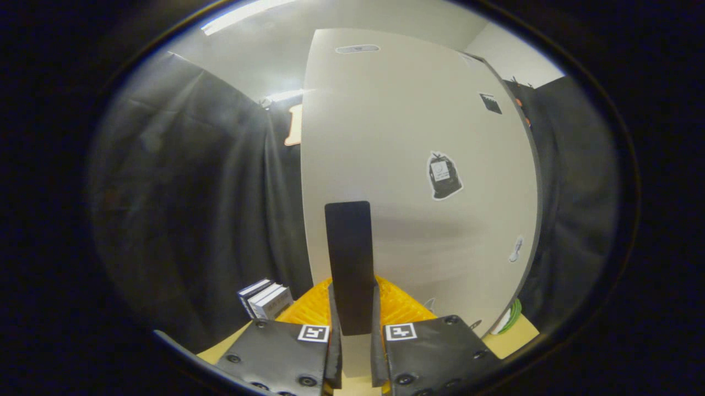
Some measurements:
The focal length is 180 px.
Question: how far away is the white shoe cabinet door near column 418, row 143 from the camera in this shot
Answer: 177 mm.

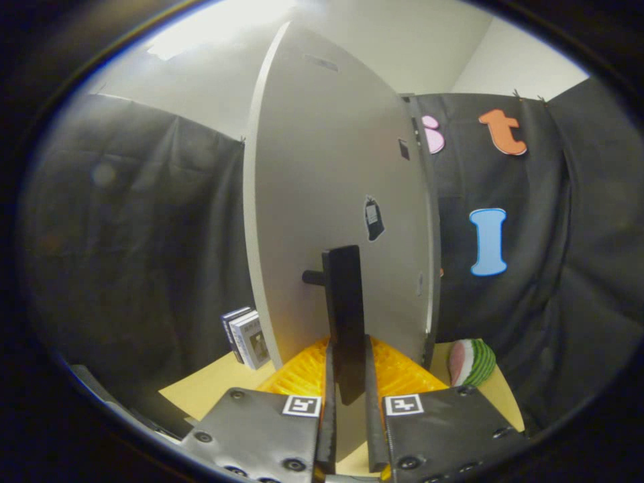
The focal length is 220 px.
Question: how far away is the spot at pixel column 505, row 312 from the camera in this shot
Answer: 181 mm.

